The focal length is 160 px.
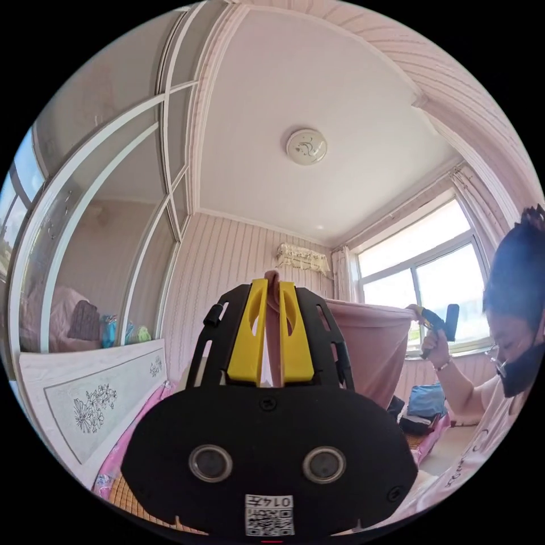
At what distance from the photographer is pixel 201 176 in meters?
1.750

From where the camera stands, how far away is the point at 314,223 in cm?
280.7

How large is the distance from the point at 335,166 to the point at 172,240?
8.002 feet

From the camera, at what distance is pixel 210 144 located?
4.352ft

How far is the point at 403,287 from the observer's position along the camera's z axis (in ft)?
6.609

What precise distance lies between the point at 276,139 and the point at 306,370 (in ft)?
6.520

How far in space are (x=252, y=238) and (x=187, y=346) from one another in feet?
6.501

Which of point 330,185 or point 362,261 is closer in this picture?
point 330,185

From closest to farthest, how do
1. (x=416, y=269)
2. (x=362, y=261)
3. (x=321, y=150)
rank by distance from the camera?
(x=321, y=150), (x=416, y=269), (x=362, y=261)

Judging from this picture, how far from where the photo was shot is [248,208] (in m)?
2.445

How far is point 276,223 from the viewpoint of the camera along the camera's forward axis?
2834mm

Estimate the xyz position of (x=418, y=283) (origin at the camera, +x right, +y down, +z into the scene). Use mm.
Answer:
(2106, 76, 1791)

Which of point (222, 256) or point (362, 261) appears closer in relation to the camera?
point (222, 256)

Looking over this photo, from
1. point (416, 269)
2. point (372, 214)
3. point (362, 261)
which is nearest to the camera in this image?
point (416, 269)

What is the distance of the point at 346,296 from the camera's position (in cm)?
267.5

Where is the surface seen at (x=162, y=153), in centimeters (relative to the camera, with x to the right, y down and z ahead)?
(-78.6, -87.0, 73.9)

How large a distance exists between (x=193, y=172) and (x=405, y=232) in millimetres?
3450

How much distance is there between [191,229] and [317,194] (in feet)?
6.737

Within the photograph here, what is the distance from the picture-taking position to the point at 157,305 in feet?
5.820

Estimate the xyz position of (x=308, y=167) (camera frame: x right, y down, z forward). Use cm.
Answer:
(42.1, -137.7, 169.5)

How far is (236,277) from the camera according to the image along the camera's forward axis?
7.888ft

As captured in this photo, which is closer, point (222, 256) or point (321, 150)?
point (321, 150)

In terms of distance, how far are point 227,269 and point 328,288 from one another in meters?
1.898
